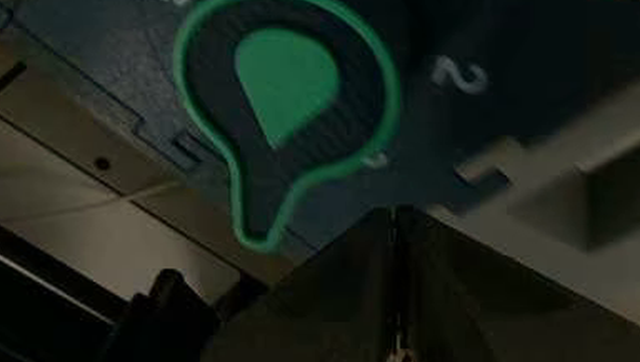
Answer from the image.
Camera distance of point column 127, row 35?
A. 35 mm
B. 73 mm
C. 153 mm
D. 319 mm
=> C
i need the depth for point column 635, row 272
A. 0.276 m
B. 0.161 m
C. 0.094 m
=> B
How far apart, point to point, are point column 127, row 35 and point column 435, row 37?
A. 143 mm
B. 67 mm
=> B
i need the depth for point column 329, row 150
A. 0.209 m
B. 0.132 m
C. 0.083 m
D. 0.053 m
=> B
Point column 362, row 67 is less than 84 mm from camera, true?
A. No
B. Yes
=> A
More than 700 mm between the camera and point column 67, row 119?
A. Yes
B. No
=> B
